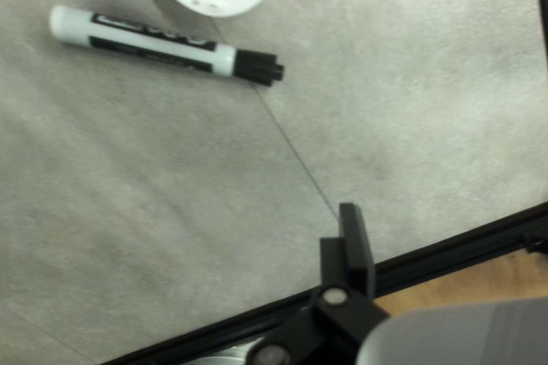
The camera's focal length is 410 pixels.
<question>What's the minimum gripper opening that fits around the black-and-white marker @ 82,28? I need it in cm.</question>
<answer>1.6</answer>
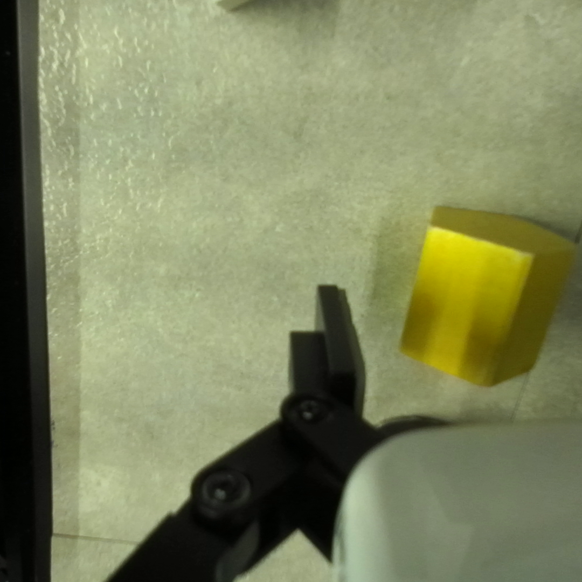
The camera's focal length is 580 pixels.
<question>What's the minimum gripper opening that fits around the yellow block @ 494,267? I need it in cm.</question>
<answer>3.9</answer>
